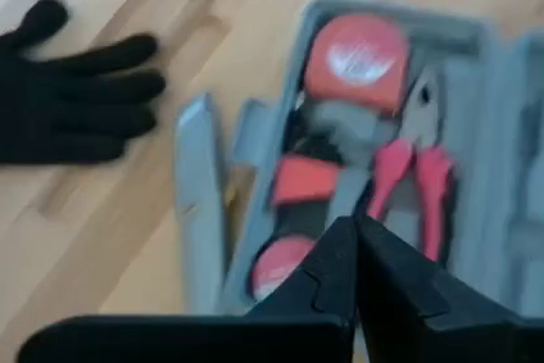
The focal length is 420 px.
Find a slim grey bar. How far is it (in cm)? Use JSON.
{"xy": [195, 211], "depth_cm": 24.6}
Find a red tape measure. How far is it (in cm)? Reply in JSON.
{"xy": [350, 59], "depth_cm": 25.3}
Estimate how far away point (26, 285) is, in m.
0.263
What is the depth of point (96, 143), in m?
0.273
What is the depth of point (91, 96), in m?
0.281
